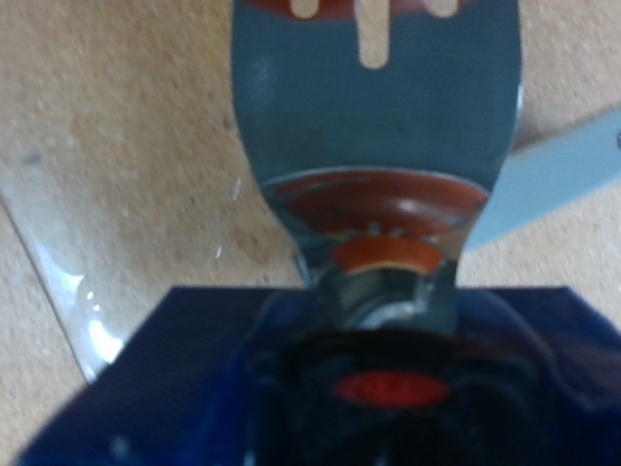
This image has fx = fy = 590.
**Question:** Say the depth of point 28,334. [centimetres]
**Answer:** It's about 23.6 centimetres away.

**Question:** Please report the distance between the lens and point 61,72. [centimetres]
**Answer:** 23.2 centimetres or so.

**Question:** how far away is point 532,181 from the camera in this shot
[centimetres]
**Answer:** Around 19.6 centimetres.

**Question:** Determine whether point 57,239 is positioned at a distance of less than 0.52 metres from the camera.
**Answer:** Yep.

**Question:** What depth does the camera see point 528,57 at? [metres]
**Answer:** It's about 0.257 metres away.

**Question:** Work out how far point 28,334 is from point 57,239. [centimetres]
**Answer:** Estimated: 3.9 centimetres.

